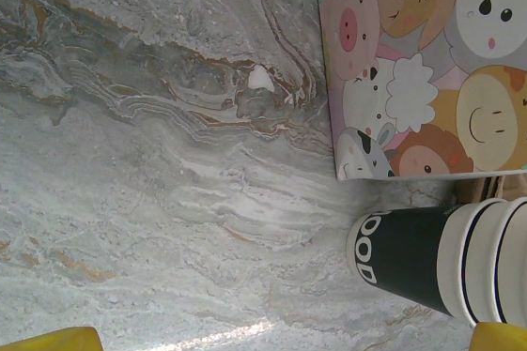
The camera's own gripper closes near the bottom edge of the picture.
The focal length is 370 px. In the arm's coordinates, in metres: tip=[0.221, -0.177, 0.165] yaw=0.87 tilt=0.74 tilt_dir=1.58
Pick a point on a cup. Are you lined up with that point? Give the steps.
Cup: pixel (487, 232)
Spot straight below the gripper: (138, 267)
Offset right in the image ≈ 0.164 m
Offset up in the image ≈ 0.021 m
Image right, in the arm's axes = (cos(yaw), sin(yaw)) = (cos(0.87), sin(0.87)) = (0.645, 0.764)
Image up, in the arm's axes = (-sin(yaw), cos(yaw)) = (-0.764, 0.645)
Move = offset right * image right + offset up * image up = 0.164 * (0.645, 0.764) + 0.021 * (-0.764, 0.645) = (0.090, 0.139) m
Goal = tip + move = (0.221, -0.177) + (0.090, 0.139) = (0.311, -0.038) m
Length of the move = sqrt(0.090^2 + 0.139^2) = 0.166 m
Lined up (within 0.02 m)? 0.166 >= 0.02, so no
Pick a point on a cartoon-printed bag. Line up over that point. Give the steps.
Cartoon-printed bag: pixel (449, 74)
Spot straight below the gripper: (138, 267)
Offset right in the image ≈ 0.130 m
Offset up in the image ≈ 0.106 m
Image right, in the arm's axes = (cos(yaw), sin(yaw)) = (cos(0.87), sin(0.87)) = (0.645, 0.764)
Image up, in the arm's axes = (-sin(yaw), cos(yaw)) = (-0.764, 0.645)
Move = offset right * image right + offset up * image up = 0.130 * (0.645, 0.764) + 0.106 * (-0.764, 0.645) = (0.003, 0.168) m
Goal = tip + move = (0.221, -0.177) + (0.003, 0.168) = (0.224, -0.009) m
Length of the move = sqrt(0.003^2 + 0.168^2) = 0.168 m
Lined up before moving (within 0.02 m)? 0.168 >= 0.02, so no
